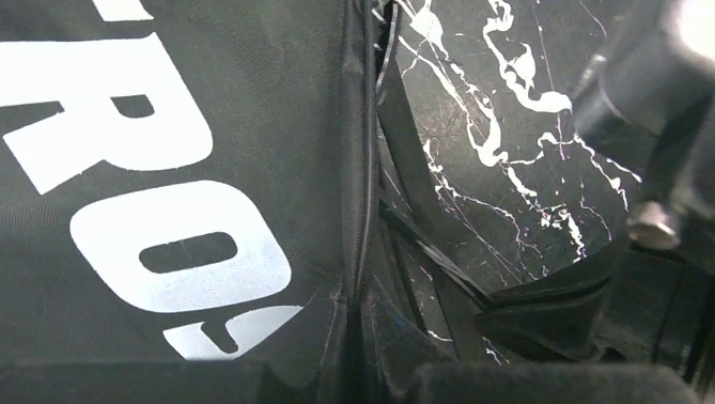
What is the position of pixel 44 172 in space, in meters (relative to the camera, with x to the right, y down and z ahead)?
(-0.149, -0.014, 0.220)

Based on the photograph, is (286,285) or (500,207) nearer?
(286,285)

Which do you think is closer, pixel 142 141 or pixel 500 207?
pixel 142 141

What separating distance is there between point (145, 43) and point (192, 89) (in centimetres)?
2.9

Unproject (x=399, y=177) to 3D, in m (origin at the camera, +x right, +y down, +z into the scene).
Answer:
(0.023, -0.013, 0.255)

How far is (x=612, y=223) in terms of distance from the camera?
295 millimetres

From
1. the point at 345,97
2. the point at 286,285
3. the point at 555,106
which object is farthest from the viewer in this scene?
the point at 555,106

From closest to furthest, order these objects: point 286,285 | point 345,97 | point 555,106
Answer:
1. point 345,97
2. point 286,285
3. point 555,106

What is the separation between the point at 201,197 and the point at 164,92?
5.3 centimetres

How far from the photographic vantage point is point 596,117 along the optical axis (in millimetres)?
65

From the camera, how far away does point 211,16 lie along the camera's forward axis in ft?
0.722

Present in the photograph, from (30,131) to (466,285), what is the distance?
21.9 centimetres

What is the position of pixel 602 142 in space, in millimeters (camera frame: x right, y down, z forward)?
(36, -9, 68)

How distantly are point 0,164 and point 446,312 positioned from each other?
0.235m

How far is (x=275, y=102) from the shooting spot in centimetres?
22.7

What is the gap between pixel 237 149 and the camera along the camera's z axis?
9.13 inches

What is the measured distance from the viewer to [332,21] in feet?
0.710

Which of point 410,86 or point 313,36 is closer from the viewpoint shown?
point 313,36

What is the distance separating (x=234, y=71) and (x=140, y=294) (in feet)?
0.404

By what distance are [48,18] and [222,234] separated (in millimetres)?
123

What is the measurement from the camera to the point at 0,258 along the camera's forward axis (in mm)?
218

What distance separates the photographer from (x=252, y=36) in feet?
0.726

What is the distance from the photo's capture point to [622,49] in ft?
0.204
